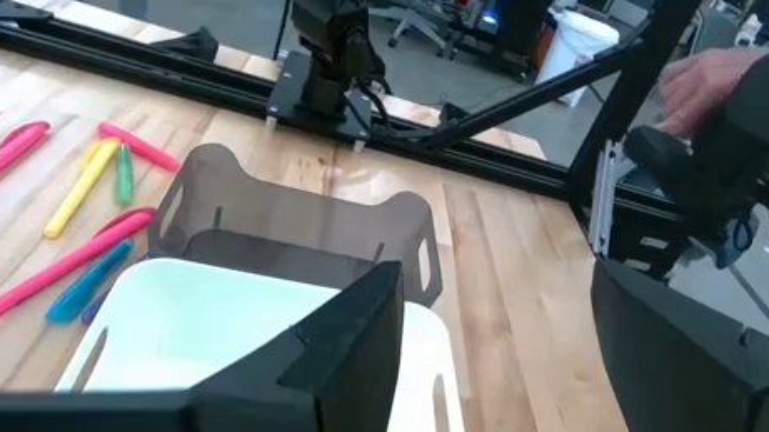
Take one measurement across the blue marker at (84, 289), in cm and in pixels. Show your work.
True span ≈ 8.1 cm
Edge pixels: (53, 321), (132, 242)
Span in the image = √((132 − 53)² + (321 − 242)²) = 112 px
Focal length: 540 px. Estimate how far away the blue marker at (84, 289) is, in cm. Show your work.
Distance = focal length × true span / span in the image = 540 × 8.1 / 112 = 39.1 cm
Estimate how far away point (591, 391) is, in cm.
47.3
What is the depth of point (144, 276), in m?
0.30
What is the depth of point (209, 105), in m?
0.63
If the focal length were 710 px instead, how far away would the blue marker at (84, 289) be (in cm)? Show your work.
Distance = focal length × true span / span in the image = 710 × 8.1 / 112 = 51.3 cm
